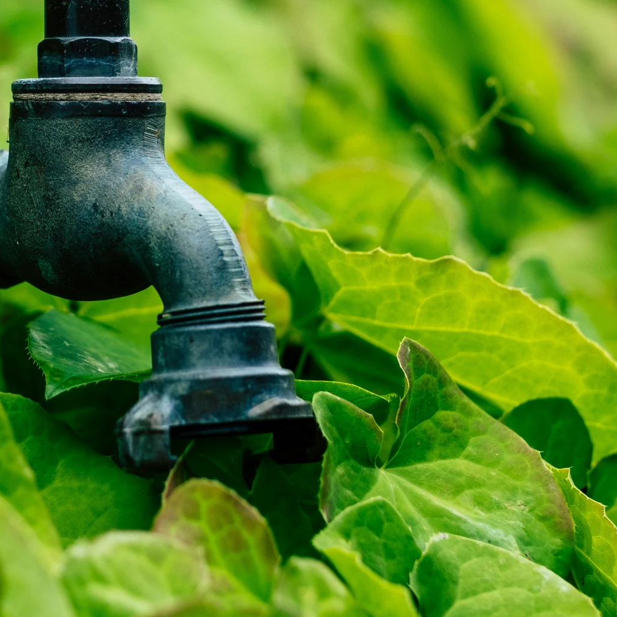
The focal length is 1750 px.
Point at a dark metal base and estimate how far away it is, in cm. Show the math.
Location: (215, 395)
Endpoints: (125, 413), (294, 388)
Span in pixels = sqrt((294 - 125)^2 + (413 - 388)^2) = 171 px
Actual span: about 2.9 cm
Distance from the camera = focal length * actual span / span in pixels = 1750 * 2.9 / 171 = 29.7 cm
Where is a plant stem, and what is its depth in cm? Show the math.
Location: (443, 156)
Endpoints: (379, 246), (504, 90)
Span in pixels = sqrt((504 - 379)^2 + (246 - 90)^2) = 200 px
Actual span: about 4.6 cm
Distance from the camera = focal length * actual span / span in pixels = 1750 * 4.6 / 200 = 40.2 cm
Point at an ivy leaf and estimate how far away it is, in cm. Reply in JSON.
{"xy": [482, 336], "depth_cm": 35.4}
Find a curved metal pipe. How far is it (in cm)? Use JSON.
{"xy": [82, 229], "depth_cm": 32.8}
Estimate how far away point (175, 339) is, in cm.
30.6
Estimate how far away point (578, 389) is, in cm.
35.5
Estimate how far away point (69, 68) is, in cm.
33.9
